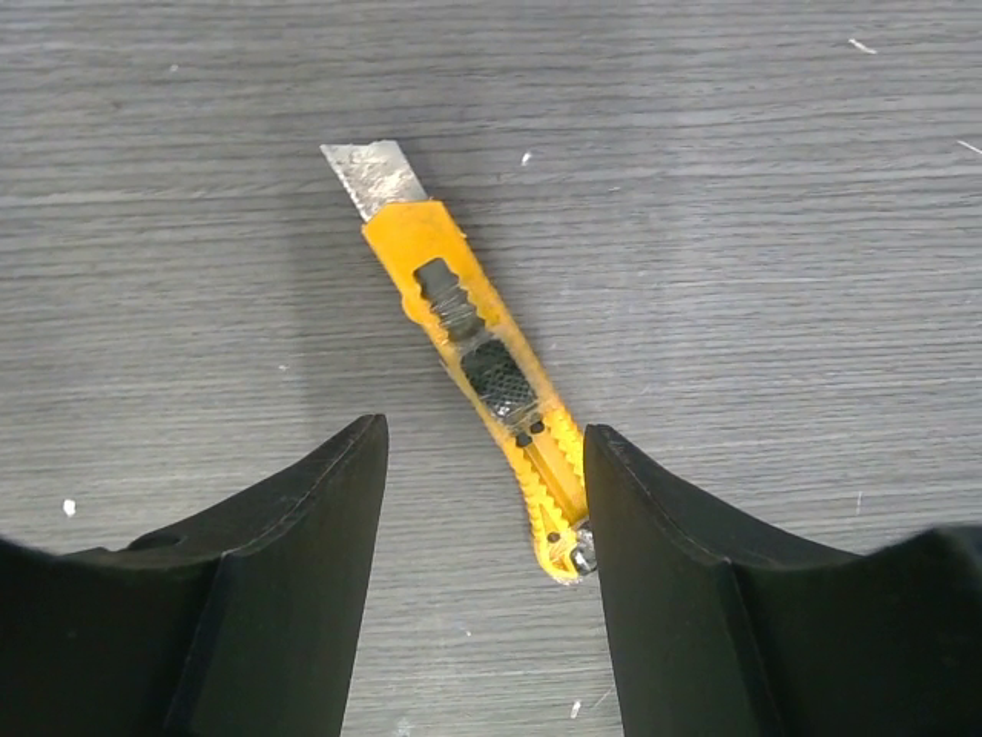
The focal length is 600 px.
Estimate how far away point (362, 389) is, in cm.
18.0
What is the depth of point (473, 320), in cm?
16.2
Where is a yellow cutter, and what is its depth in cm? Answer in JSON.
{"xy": [410, 231], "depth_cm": 15.6}
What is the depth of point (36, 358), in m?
0.170
